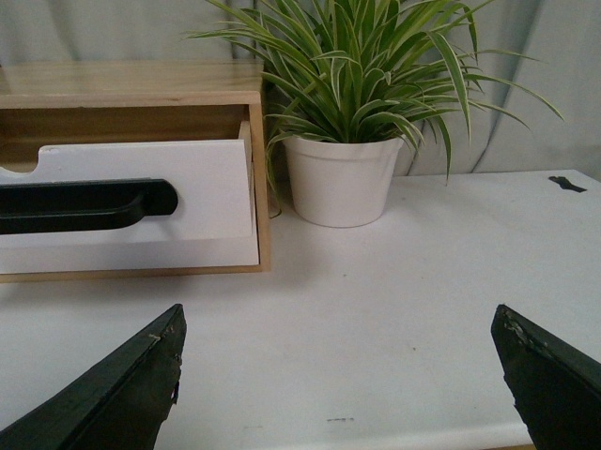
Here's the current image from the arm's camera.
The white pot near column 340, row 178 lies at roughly 479mm from the camera.
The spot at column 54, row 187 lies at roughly 256mm from the camera.
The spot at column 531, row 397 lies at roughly 85mm from the camera.
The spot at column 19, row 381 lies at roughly 321mm from the camera.
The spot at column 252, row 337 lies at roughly 358mm from the camera.
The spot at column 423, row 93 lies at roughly 480mm from the camera.
